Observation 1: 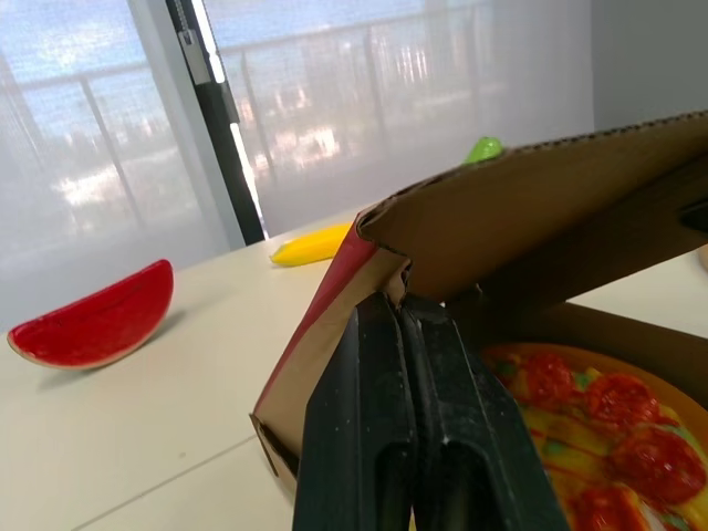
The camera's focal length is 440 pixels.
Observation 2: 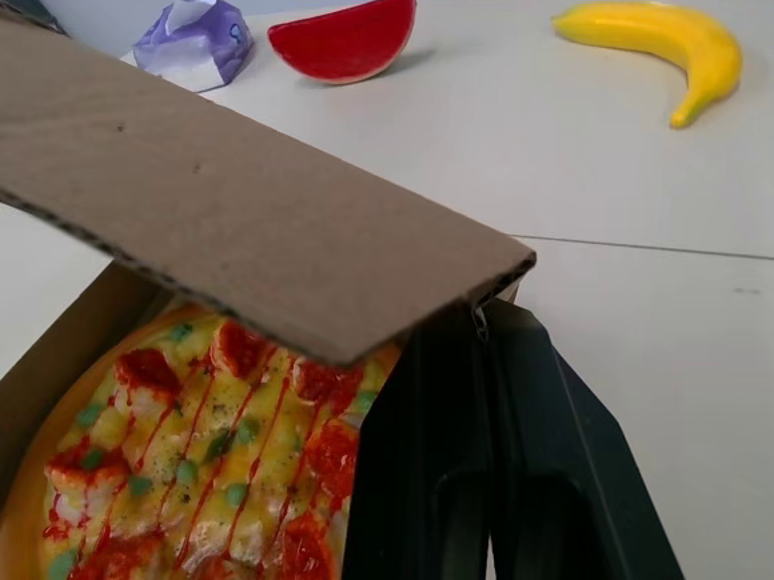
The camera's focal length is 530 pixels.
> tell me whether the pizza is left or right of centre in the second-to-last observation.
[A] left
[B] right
B
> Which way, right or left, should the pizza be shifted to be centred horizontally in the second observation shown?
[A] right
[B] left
A
